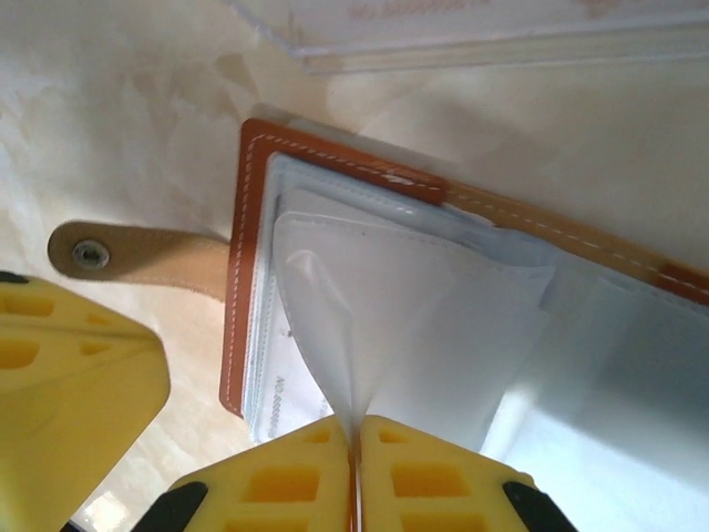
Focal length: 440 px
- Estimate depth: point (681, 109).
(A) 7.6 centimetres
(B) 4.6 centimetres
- (A)
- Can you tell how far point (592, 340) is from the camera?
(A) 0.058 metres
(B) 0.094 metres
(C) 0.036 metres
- (B)
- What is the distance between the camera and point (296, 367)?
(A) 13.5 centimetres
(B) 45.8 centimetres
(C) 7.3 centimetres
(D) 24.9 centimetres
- (A)
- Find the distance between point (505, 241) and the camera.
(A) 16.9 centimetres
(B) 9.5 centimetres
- (B)
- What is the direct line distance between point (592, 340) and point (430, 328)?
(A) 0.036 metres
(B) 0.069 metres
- (A)
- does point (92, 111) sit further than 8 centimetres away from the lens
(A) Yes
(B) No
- (A)
